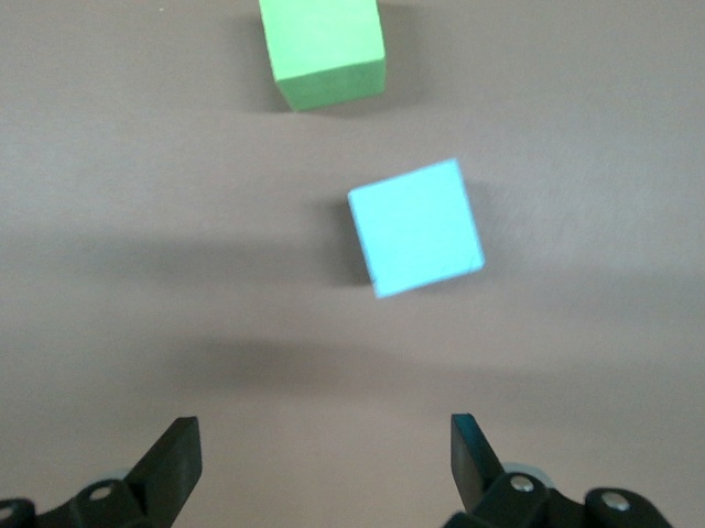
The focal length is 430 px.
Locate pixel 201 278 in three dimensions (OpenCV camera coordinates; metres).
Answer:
(-0.104, 0.009, 0.288)

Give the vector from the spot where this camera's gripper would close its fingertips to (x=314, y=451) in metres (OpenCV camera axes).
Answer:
(-0.018, 0.070, 0.132)

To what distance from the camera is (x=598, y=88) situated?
0.273 meters

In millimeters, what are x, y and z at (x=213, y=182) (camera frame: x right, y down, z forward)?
(-94, -56, 282)

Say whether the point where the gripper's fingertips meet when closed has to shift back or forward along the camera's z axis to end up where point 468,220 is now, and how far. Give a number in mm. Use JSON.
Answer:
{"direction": "forward", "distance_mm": 56}

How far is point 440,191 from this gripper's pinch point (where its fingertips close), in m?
0.125

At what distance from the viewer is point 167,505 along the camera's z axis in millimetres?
123

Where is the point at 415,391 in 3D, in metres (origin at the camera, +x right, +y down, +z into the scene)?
(0.041, 0.086, 0.292)

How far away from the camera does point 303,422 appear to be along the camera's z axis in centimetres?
29.5

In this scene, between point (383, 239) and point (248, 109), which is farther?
point (248, 109)

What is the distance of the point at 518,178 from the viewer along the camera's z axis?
279 mm

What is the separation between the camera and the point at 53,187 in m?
0.285

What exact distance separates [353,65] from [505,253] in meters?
0.153

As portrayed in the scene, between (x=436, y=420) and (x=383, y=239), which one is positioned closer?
(x=383, y=239)

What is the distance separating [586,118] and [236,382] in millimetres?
292

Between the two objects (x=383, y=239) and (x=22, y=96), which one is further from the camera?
(x=22, y=96)

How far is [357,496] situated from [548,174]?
0.841 ft

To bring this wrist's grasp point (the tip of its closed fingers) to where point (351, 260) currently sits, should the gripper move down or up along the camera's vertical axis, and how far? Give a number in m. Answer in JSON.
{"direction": "up", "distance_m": 0.063}

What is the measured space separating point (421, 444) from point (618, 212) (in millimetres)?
205

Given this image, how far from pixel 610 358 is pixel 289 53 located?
278 mm

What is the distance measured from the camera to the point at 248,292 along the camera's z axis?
288 millimetres

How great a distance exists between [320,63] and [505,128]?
0.432 feet

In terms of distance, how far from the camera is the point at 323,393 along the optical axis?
293mm

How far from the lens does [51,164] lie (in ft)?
0.930

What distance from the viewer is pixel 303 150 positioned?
0.917ft
